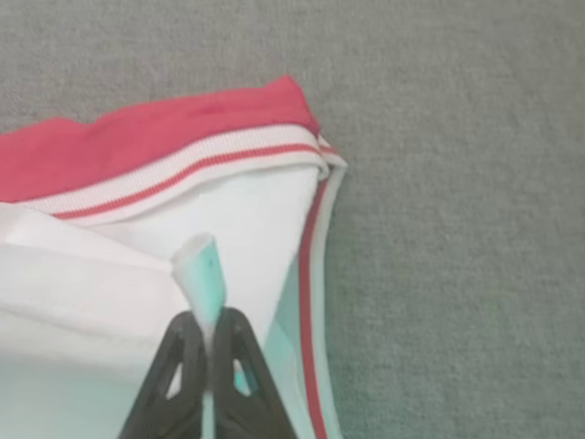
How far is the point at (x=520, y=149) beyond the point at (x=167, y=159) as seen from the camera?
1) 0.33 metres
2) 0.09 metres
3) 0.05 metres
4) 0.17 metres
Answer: 3) 0.05 metres
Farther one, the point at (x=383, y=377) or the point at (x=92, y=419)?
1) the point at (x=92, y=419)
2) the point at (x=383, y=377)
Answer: 2) the point at (x=383, y=377)
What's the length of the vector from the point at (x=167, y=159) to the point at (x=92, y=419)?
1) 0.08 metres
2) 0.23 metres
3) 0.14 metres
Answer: 1) 0.08 metres
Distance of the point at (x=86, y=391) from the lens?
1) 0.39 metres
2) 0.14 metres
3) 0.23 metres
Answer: 2) 0.14 metres
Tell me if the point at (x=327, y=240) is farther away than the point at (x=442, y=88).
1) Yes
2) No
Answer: 2) No
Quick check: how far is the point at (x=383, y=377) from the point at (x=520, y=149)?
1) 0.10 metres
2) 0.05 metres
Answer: 1) 0.10 metres
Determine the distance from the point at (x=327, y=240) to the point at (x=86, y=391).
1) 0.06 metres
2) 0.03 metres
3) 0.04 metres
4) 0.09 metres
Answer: 4) 0.09 metres
